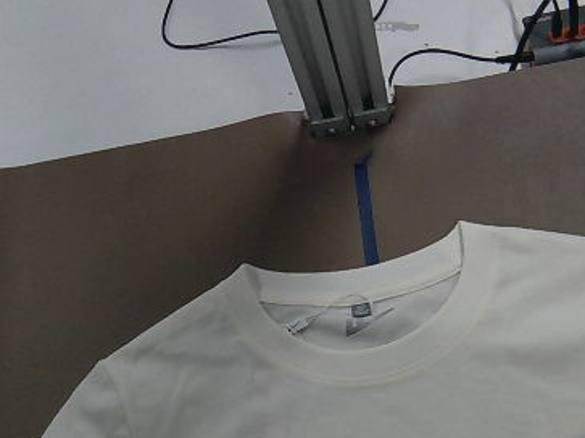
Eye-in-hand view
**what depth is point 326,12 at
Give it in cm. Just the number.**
47.4

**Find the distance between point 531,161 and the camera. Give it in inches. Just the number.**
22.0

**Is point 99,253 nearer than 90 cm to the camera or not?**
yes

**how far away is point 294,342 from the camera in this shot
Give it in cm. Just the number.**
54.2

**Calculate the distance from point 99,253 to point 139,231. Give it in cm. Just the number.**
3.8

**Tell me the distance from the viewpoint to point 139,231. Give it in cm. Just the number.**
60.9

